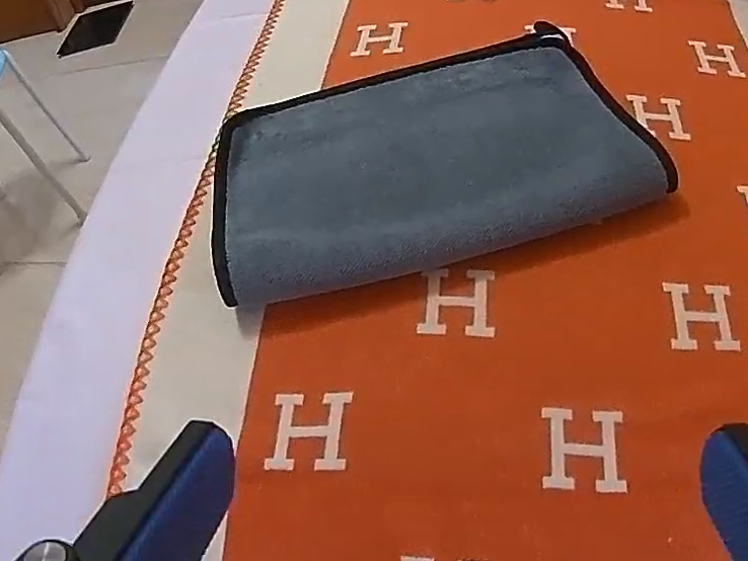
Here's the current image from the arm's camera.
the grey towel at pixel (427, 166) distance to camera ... 16.5 inches
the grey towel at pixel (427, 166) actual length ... 11.7 inches
